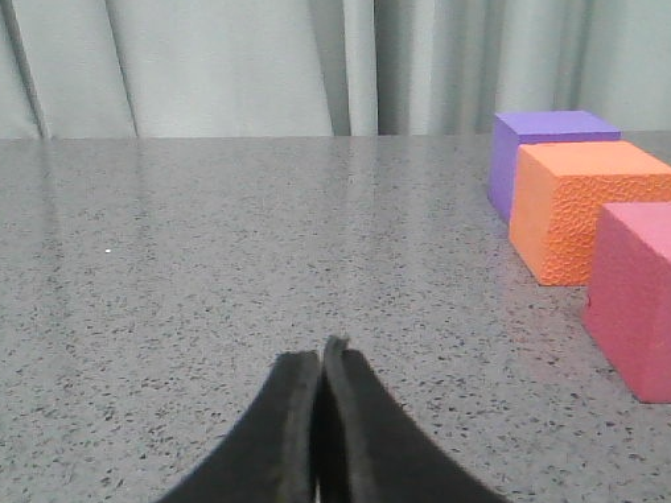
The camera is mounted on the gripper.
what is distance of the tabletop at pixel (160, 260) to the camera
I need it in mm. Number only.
377
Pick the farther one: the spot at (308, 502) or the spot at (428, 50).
spot at (428, 50)
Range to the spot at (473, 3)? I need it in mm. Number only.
631
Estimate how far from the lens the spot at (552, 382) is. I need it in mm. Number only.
262
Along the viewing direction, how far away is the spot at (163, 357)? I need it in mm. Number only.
283
